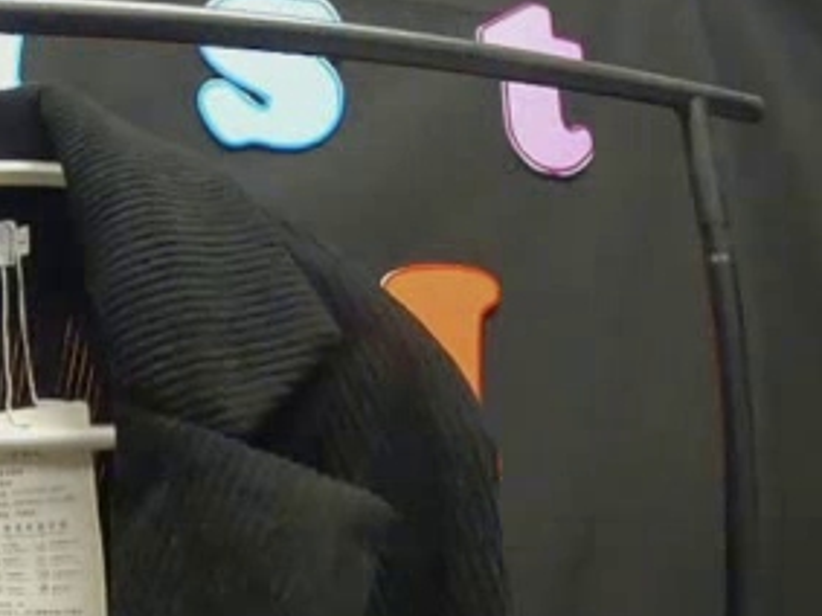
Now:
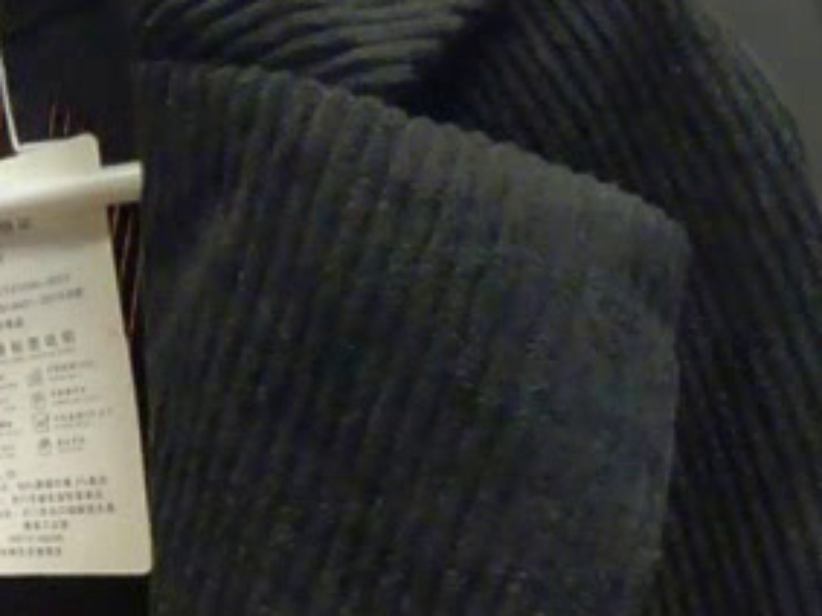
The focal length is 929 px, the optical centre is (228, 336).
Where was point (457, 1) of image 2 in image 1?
[289, 377]
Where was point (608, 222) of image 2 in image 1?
[346, 505]
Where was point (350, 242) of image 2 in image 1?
[215, 514]
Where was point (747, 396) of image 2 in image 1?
[438, 589]
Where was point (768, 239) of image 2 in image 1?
[457, 505]
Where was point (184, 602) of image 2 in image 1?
out of view
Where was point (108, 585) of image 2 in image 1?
out of view
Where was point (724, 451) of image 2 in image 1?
out of view
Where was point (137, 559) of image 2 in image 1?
out of view
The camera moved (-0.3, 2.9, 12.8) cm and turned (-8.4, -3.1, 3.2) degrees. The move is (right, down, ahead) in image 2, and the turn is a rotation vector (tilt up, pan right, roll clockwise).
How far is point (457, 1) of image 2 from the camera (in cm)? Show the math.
Same point in image 1: (289, 377)
Lens distortion: too large to triangulate
Estimated depth ~ 12.6 cm
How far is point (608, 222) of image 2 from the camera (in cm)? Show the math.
Same point in image 1: (346, 505)
Lens distortion: too large to triangulate
Estimated depth ~ 10.9 cm
